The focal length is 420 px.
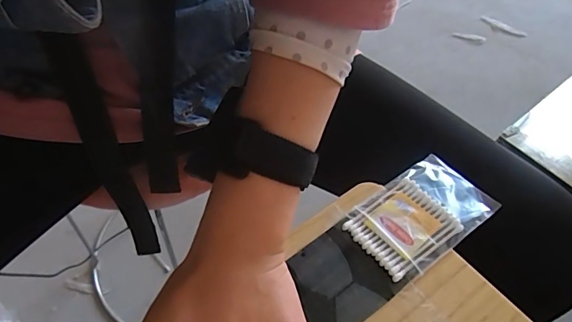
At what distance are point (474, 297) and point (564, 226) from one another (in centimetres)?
15.2

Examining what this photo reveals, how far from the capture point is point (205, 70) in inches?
14.76

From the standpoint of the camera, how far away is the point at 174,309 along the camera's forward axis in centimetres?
23.7

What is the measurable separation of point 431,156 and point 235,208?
0.190m

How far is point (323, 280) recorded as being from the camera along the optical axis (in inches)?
11.07

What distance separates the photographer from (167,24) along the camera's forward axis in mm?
323

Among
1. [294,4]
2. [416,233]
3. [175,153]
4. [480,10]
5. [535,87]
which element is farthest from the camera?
[480,10]

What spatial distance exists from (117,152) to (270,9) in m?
0.186

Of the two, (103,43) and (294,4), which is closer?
(294,4)

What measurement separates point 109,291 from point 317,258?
24.91 inches

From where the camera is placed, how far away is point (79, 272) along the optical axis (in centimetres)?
80.0

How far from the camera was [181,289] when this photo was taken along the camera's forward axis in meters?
0.242

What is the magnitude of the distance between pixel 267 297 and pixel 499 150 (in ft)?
0.896

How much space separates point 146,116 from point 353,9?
0.193 metres

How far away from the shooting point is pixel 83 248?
0.824m

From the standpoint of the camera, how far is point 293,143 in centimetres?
24.7

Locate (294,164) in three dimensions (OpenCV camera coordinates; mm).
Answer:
(5, 2, 250)

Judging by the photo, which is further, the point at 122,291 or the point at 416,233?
the point at 122,291

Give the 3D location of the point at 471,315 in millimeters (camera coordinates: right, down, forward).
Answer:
(120, 100, 274)

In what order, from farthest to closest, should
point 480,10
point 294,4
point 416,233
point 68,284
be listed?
point 480,10
point 68,284
point 416,233
point 294,4

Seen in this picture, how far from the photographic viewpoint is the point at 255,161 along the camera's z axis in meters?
0.244

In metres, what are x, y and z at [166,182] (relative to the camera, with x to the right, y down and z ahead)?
(-0.104, 0.018, 0.368)

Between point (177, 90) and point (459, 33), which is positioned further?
point (459, 33)
